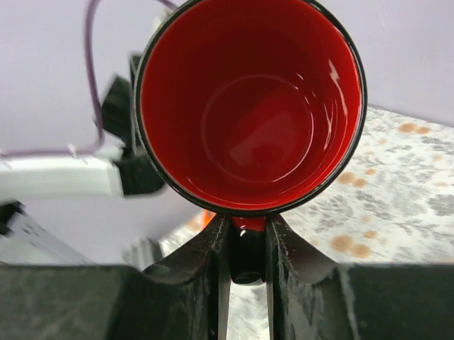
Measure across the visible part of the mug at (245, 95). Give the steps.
True size ≈ 8.8 cm
Edges: (159, 27), (340, 171)
Size in the image = √((340 - 159)² + (171 - 27)²) = 231 px
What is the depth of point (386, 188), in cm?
62.4
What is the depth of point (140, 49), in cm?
70.6
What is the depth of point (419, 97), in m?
0.705
